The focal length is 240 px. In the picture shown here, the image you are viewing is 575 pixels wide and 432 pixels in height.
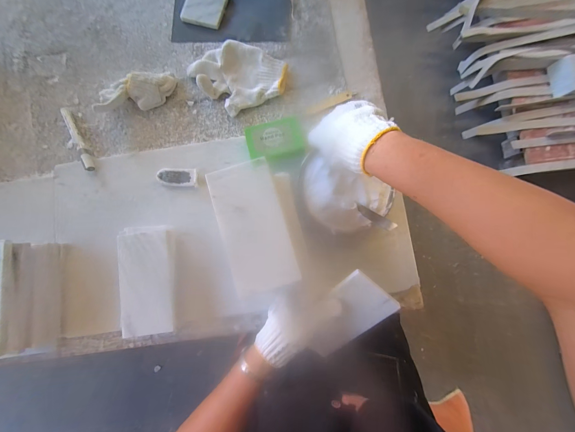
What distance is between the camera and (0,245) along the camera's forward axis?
335 millimetres

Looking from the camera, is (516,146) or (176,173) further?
(516,146)

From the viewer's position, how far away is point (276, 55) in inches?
18.31

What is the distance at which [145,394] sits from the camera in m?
1.10

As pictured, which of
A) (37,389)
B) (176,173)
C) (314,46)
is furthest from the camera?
(37,389)

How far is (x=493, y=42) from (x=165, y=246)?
163.1 centimetres

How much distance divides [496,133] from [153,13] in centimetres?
142.7

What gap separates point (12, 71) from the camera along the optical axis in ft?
1.56

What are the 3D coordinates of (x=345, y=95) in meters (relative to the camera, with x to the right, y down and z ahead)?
(0.109, -0.224, 0.450)

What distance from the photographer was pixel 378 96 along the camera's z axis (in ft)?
1.46

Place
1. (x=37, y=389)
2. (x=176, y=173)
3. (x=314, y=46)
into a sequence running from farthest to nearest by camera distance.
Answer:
(x=37, y=389) → (x=314, y=46) → (x=176, y=173)

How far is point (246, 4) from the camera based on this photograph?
0.47m

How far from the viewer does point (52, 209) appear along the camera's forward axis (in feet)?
1.40

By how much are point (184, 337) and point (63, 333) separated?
0.624 feet

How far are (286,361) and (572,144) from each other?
1613 mm

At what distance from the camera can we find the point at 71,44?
48.0 centimetres

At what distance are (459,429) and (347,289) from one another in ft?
1.67

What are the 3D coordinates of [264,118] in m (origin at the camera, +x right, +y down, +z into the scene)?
(-0.044, -0.181, 0.450)

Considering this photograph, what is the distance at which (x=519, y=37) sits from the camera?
1.10 m

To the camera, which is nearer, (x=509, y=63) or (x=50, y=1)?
(x=50, y=1)

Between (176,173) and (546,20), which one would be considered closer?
(176,173)

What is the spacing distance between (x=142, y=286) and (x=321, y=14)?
0.58 meters

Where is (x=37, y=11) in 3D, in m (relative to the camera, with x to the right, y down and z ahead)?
(-0.503, -0.411, 0.487)
